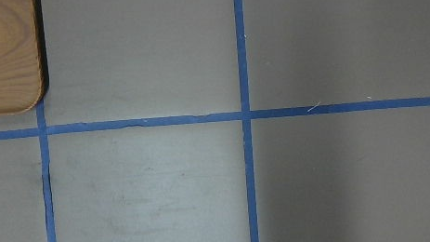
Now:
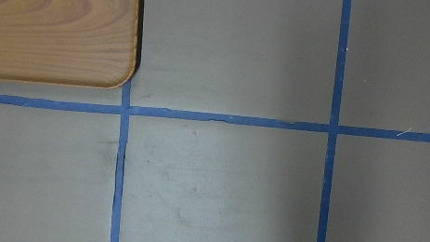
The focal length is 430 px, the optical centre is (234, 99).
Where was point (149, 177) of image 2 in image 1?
[77, 192]
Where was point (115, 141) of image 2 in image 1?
[38, 163]
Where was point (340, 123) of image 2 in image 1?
[251, 108]
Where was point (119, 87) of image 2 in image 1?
[31, 110]
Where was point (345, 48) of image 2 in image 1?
[243, 36]
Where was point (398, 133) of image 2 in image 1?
[309, 108]
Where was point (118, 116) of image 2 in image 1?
[37, 138]
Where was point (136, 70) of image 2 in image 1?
[45, 90]
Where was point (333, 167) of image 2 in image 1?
[253, 152]
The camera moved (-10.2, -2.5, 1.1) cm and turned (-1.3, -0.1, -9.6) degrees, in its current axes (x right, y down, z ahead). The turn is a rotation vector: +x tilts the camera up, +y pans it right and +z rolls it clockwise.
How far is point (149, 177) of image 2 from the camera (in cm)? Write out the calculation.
In image 1: (77, 192)
Lens distortion: small
With the camera's turn undone = (77, 192) rotated by (1.3, 0.1, 9.6) degrees = (66, 155)
Shift in x = 66 - 149 = -83 px
Pixels from centre = 66 - 234 = -168 px
Depth = (focal length * move right - pixels from centre * move ahead) / shift = (430 * (-10.2) - (-168) * 1.1) / (-83) = (-4386 - (-184.8)) / (-83) = -4201.2 / (-83) = 50.6 cm
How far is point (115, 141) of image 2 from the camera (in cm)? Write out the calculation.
In image 1: (38, 163)
Lens distortion: small
With the camera's turn undone = (38, 163) rotated by (1.3, 0.1, 9.6) degrees = (32, 120)
Shift in x = 32 - 115 = -83 px
Pixels from centre = 32 - 234 = -202 px
Depth = (focal length * move right - pixels from centre * move ahead) / shift = (430 * (-10.2) - (-202) * 1.1) / (-83) = (-4386 - (-222.2)) / (-83) = -4163.8 / (-83) = 50.2 cm
